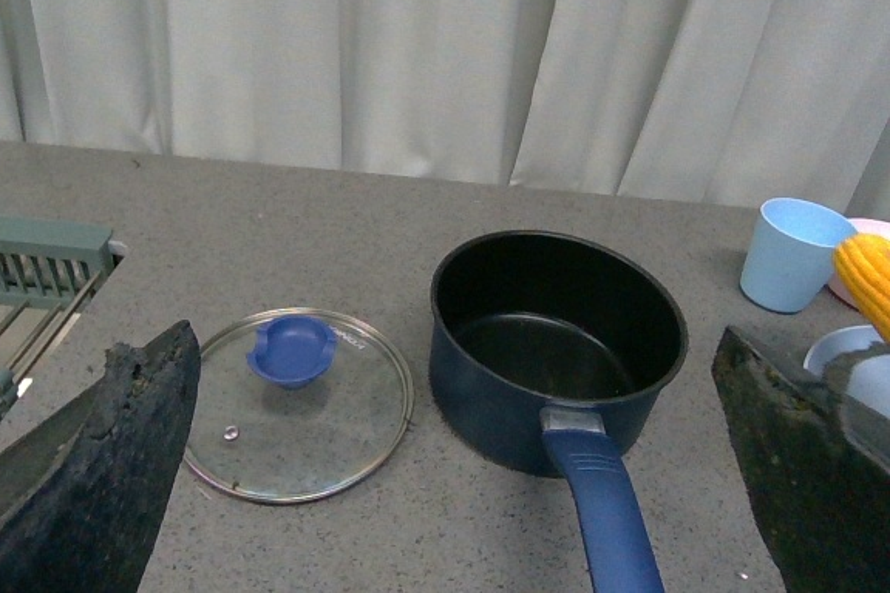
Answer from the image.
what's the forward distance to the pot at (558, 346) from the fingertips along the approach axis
approx. 11.8 inches
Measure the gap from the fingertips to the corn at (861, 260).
approx. 15.6 inches
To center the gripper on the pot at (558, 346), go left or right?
right
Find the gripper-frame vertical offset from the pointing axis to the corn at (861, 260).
down: 5.5 inches
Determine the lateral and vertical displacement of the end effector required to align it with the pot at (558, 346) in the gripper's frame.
right: 4.8 inches, down: 10.1 inches
